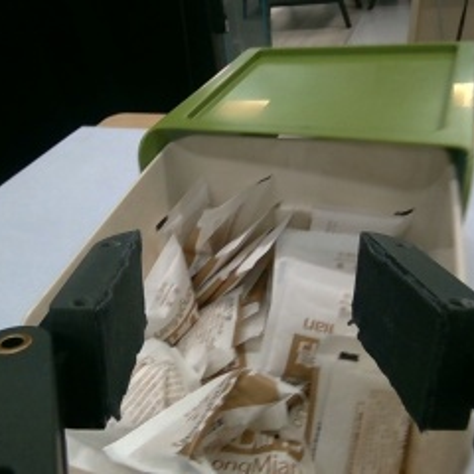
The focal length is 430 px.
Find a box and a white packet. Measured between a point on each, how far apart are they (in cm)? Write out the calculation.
Box: pixel (344, 119), depth ≈ 18.7 cm
White packet: pixel (166, 285), depth ≈ 20.0 cm
Offset across the image ≈ 10.8 cm
Depth offset = 20.0 - 18.7 = 1.3 cm
Straight-line distance = sqrt(offset across the image^2 + depth offset^2) = sqrt(10.8^2 + 1.3^2) = 10.9 cm
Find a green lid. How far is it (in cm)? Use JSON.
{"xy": [388, 93], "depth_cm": 20.1}
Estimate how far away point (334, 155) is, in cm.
19.6
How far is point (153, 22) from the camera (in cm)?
123.2
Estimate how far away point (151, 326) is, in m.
0.193
